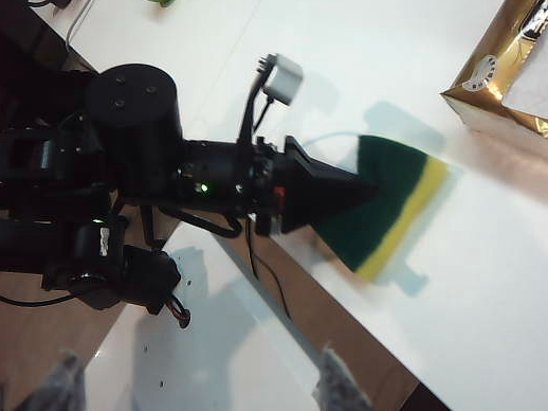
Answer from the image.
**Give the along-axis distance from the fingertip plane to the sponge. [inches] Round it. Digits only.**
10

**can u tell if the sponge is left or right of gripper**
right

